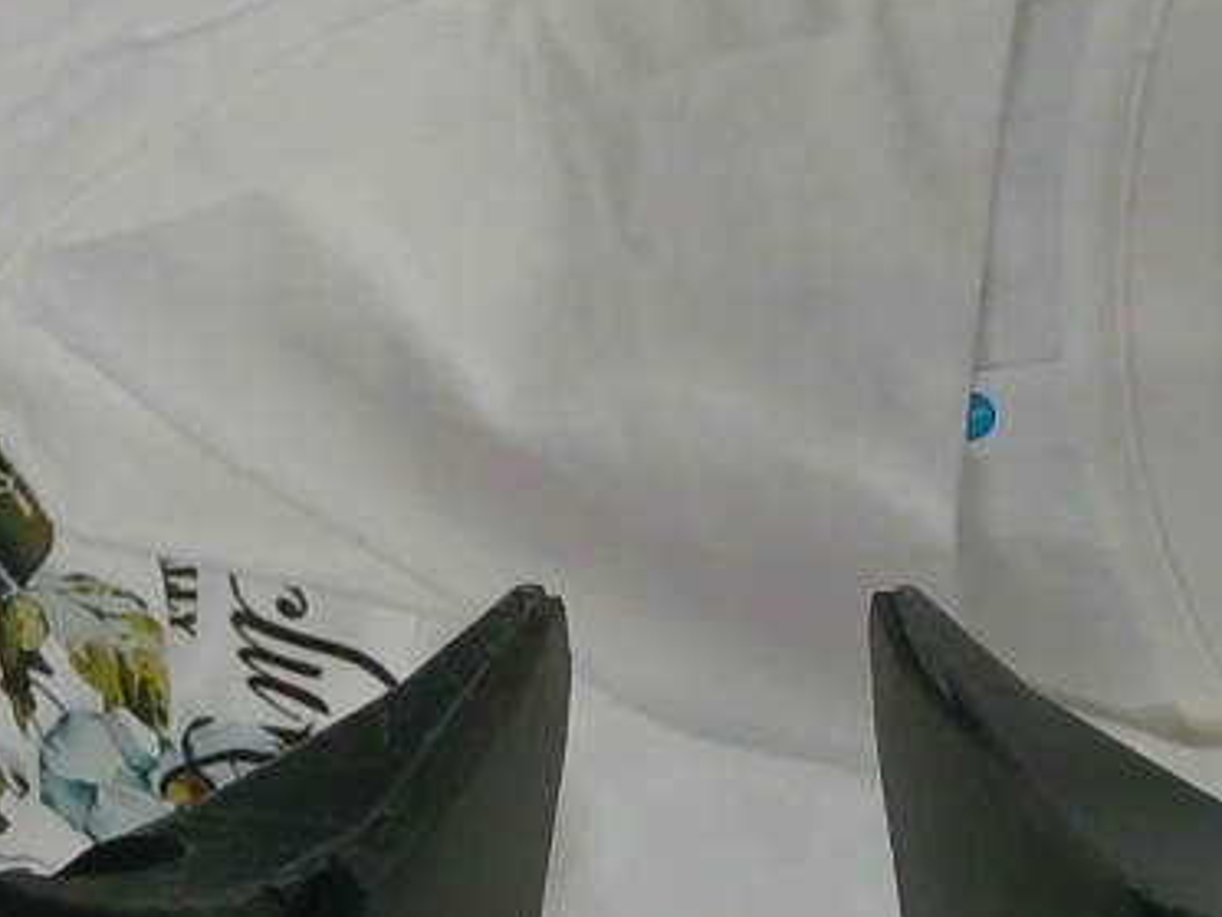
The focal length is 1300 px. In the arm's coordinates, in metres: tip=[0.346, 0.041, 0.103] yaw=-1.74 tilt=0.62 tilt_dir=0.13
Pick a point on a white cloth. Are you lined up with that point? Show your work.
White cloth: pixel (405, 93)
Going straight down, the gripper lands at: (827, 411)
Offset right in the picture ~ -0.077 m
Offset up in the picture ~ 0.057 m
Picture right, in the arm's axes = (cos(yaw), sin(yaw)) = (cos(-1.74), sin(-1.74)) = (-0.168, -0.986)
Picture up, in the arm's axes = (-sin(yaw), cos(yaw)) = (0.986, -0.168)
Move = offset right * picture right + offset up * picture up = -0.077 * (-0.168, -0.986) + 0.057 * (0.986, -0.168) = (0.069, 0.066) m
New position = tip + move = (0.346, 0.041) + (0.069, 0.066) = (0.415, 0.107) m
Distance to move = sqrt(0.069**2 + 0.066**2) = 0.095 m
Lined up (within 0.02 m)? 0.095 >= 0.02, so no
